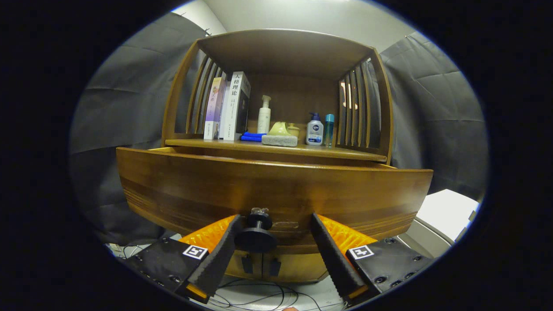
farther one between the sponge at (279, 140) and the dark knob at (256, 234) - The sponge
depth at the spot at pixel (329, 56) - 37.1 cm
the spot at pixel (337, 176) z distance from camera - 13.0 cm
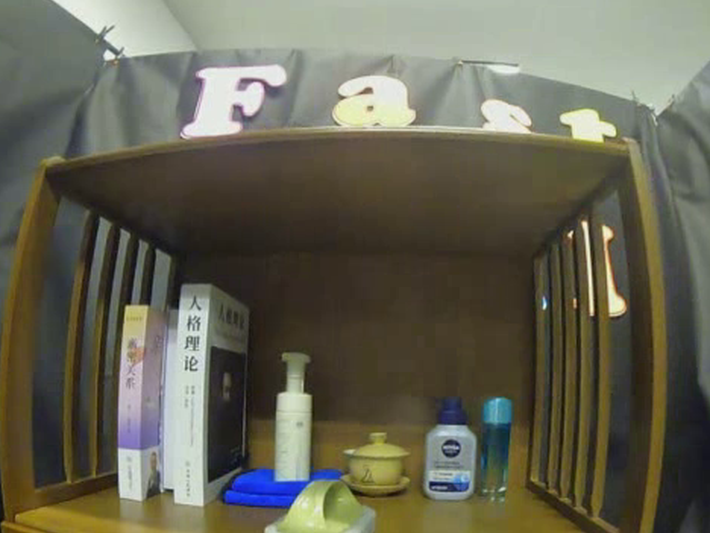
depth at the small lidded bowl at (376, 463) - 53.7 cm
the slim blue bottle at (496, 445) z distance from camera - 54.1 cm
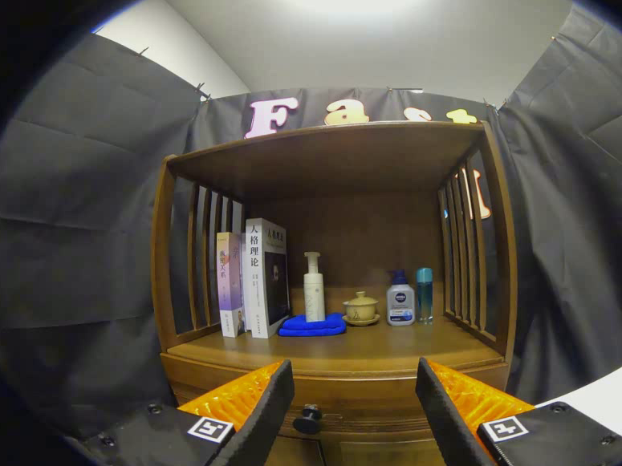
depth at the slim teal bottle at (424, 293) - 51.9 cm
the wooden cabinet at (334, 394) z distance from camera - 27.8 cm
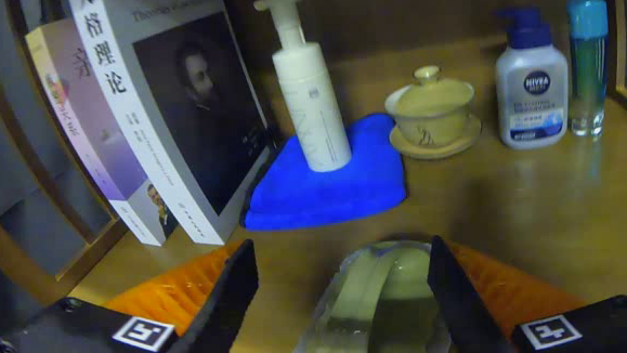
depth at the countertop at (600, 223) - 18.1 cm
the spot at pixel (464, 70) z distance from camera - 33.1 cm
